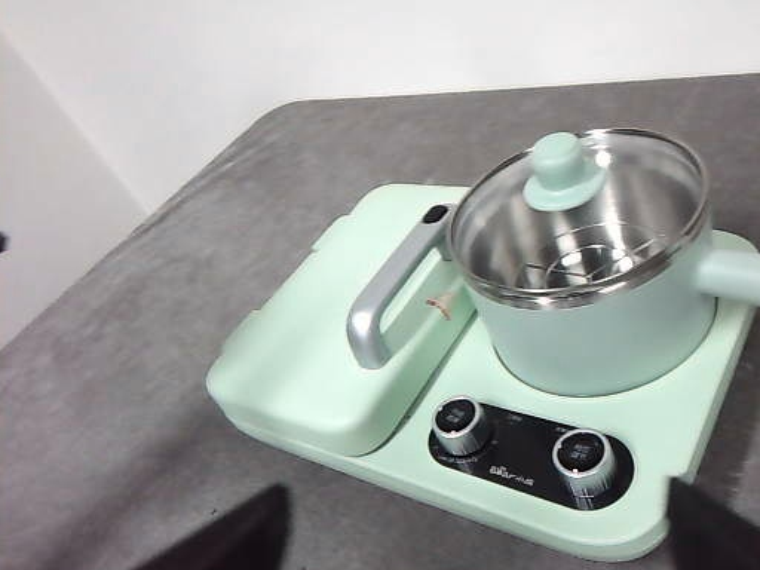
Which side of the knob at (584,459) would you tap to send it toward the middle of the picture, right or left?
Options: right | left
right
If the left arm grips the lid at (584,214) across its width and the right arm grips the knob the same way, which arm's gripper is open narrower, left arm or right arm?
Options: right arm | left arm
right arm
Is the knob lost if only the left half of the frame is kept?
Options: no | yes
yes
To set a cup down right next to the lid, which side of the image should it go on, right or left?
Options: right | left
right
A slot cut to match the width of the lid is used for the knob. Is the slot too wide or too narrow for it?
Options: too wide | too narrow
too wide
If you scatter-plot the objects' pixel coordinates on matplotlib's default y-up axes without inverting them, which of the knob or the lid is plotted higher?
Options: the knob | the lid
the knob
